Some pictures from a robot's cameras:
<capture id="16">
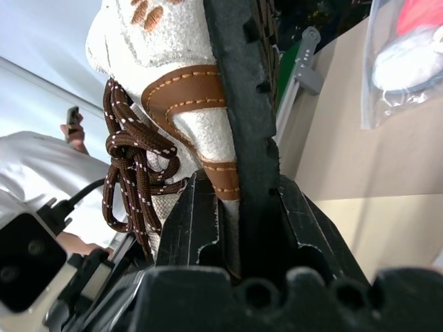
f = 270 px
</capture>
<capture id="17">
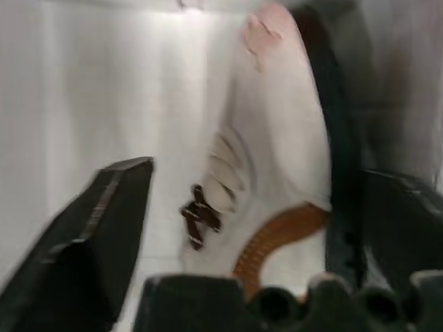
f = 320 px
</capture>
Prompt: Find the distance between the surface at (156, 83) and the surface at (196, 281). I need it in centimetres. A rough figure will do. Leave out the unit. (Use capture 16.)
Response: 5

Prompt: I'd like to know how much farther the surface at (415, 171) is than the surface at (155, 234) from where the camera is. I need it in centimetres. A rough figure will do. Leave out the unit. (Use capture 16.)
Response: 15

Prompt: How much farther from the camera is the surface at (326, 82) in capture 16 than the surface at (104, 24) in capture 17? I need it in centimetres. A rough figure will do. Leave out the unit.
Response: 34

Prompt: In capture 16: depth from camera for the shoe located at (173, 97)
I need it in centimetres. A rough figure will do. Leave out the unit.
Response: 7

